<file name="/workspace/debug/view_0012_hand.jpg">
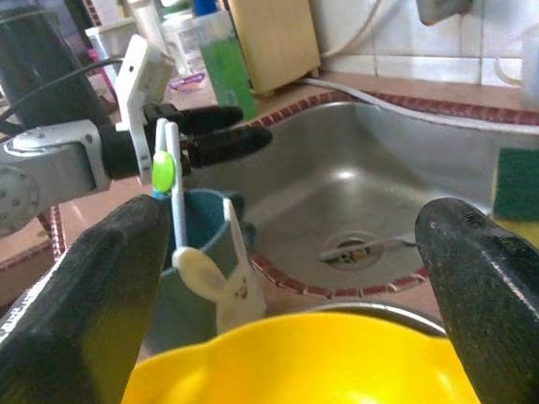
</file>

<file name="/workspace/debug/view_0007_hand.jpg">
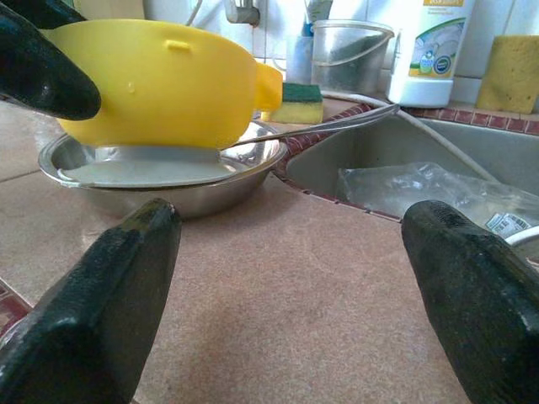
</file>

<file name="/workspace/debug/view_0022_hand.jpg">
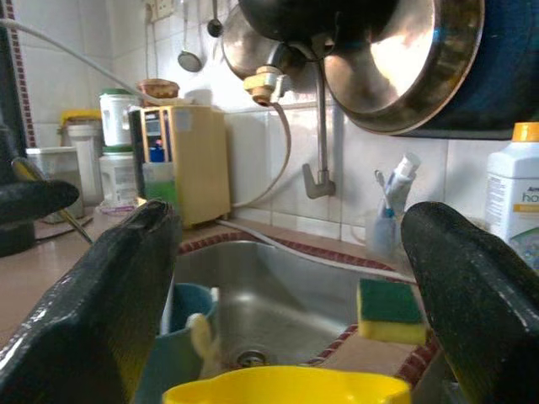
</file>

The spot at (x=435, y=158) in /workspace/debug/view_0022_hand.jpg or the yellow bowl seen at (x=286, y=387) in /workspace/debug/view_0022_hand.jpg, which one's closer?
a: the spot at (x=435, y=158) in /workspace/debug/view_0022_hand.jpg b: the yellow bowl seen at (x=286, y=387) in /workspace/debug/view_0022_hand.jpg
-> b
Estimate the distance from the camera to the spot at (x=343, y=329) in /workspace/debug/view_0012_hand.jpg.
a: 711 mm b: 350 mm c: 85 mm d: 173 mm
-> d
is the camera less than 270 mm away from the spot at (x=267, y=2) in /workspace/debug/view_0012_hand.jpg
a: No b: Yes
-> a
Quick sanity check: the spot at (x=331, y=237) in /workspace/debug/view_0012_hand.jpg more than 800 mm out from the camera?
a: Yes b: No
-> b
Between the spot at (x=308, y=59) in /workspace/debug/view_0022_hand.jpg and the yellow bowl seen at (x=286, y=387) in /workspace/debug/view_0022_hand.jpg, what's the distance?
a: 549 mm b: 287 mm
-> a
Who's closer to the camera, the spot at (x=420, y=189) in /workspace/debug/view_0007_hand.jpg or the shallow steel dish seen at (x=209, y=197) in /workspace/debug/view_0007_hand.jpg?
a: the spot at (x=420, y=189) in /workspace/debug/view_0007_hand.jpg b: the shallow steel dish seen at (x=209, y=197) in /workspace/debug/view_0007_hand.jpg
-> b
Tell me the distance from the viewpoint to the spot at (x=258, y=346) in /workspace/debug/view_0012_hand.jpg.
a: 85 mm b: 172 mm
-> b
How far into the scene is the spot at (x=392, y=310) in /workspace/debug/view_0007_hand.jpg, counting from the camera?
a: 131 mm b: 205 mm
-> a
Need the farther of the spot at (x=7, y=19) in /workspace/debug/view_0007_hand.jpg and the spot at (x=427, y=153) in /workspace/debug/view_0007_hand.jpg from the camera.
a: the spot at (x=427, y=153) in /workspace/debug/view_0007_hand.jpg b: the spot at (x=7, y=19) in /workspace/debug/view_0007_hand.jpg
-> a
